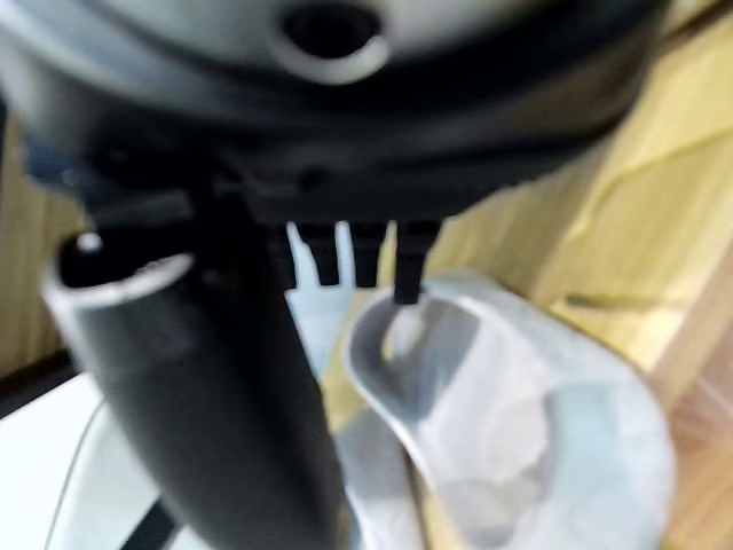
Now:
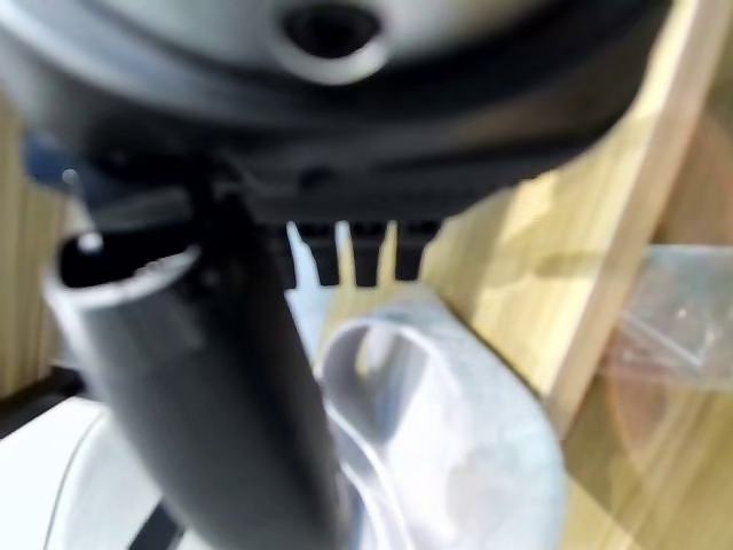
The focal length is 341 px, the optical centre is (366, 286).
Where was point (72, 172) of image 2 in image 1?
on the gripper
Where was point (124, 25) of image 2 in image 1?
on the gripper
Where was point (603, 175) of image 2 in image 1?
[680, 246]
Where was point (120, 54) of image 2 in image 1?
on the gripper
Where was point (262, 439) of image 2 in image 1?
on the gripper
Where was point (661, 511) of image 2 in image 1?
out of view
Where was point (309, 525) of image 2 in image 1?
on the gripper
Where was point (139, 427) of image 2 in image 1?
on the gripper
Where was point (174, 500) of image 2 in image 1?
on the gripper
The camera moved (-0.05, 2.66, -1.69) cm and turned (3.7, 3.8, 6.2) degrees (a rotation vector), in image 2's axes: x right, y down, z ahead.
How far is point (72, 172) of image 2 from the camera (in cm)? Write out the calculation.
In image 1: it moves with the camera, so can't triangulate
Depth ≈ 5.3 cm
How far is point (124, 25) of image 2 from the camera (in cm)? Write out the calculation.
In image 1: it moves with the camera, so can't triangulate
Depth ≈ 3.8 cm
